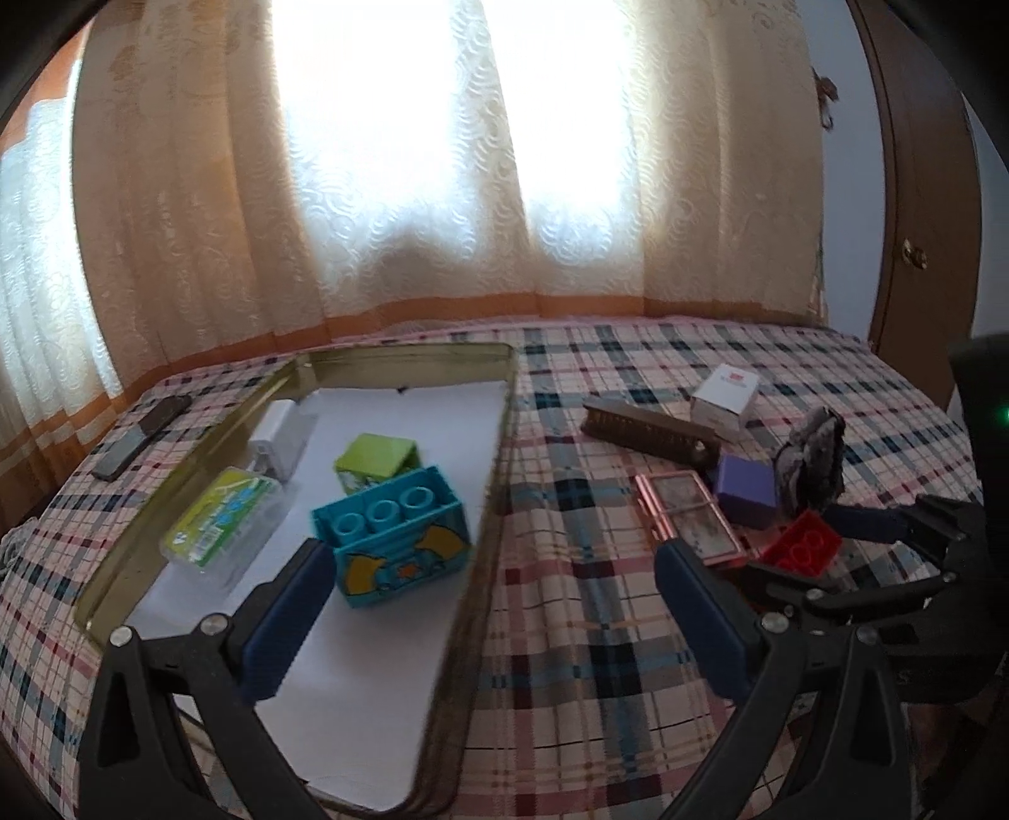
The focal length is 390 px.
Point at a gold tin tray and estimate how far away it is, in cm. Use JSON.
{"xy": [292, 377], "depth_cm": 30.0}
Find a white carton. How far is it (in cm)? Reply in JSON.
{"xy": [723, 402], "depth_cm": 24.5}
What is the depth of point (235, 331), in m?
0.451
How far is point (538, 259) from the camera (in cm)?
43.2
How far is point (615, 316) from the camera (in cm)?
46.3
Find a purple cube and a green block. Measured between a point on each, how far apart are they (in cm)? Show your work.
Purple cube: pixel (744, 485), depth ≈ 18.5 cm
Green block: pixel (373, 459), depth ≈ 20.0 cm
Difference across the image ≈ 20.8 cm
Depth difference = 20.0 − 18.5 = 1.5 cm
Straight-line distance = √(difference across the image² + depth difference²) = √(20.8² + 1.5²) = 20.9 cm
